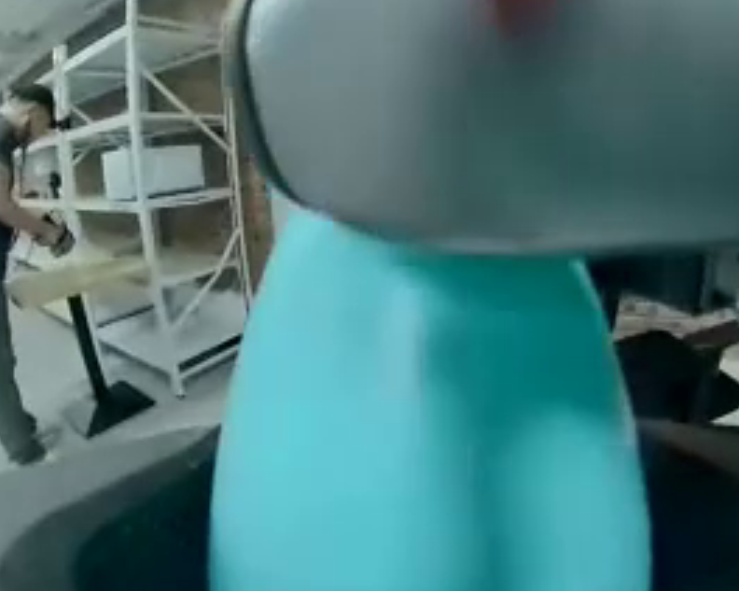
Query: The point at (121, 23) from the point at (197, 413), distance?
A: 4.66 m
B: 2.78 m
Result: B
Query: Which of the point at (200, 219) and the point at (160, 298) is at the greater distance from the camera?
A: the point at (160, 298)
B: the point at (200, 219)
Result: B
Query: At what distance from the camera does the point at (236, 295) appear?
A: 3.85 m
B: 2.65 m
Result: B
Query: Check whether the point at (222, 312) lies at a greater depth than the point at (169, 57).
A: No
B: Yes
Result: B
Query: So how far away from us is the point at (197, 413) in this picture?
A: 2.07 m
B: 2.98 m
Result: A
